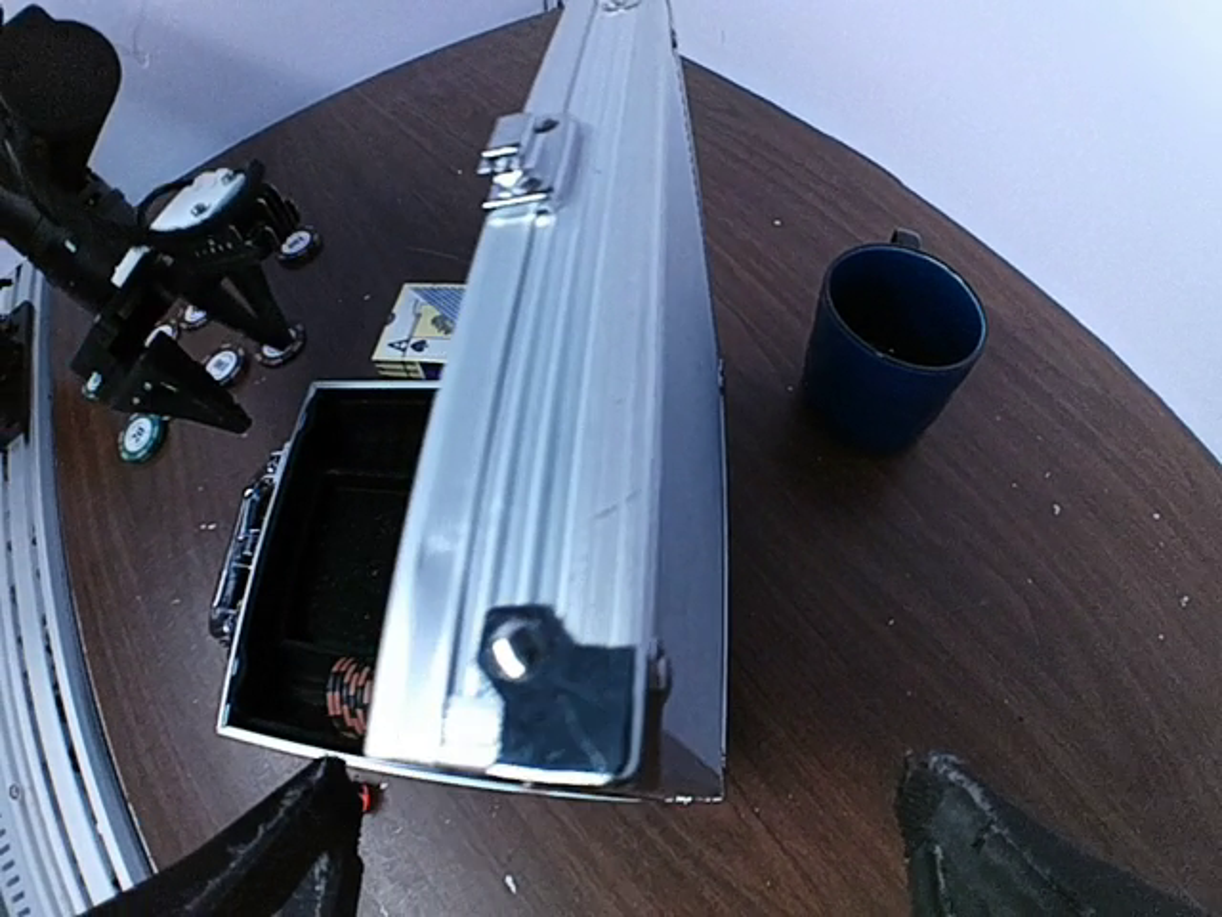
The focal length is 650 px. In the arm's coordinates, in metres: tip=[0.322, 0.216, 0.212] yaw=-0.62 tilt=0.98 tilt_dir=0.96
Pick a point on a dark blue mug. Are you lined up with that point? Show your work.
Dark blue mug: pixel (902, 329)
Where the gripper would land if it went straight down: (631, 801)
Offset right in the image ≈ 0.160 m
Offset up in the image ≈ 0.244 m
Image right, in the arm's axes = (cos(yaw), sin(yaw)) = (cos(-0.62), sin(-0.62)) = (0.814, -0.581)
Image up, in the arm's axes = (-sin(yaw), cos(yaw)) = (0.581, 0.814)
Move = offset right × image right + offset up × image up = 0.160 × (0.814, -0.581) + 0.244 × (0.581, 0.814) = (0.272, 0.106) m
Target = tip + move = (0.322, 0.216) + (0.272, 0.106) = (0.594, 0.322) m
Distance to move = √(0.272² + 0.106²) = 0.292 m
Lined up (within 0.02 m)? 0.292 ≥ 0.02, so no
